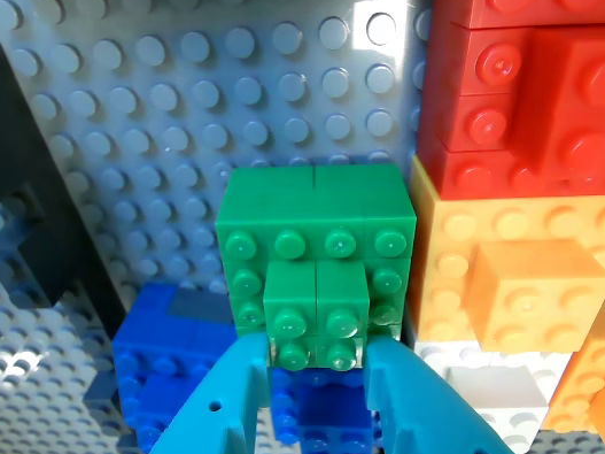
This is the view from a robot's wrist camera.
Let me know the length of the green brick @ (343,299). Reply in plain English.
Somewhere around 12 mm.
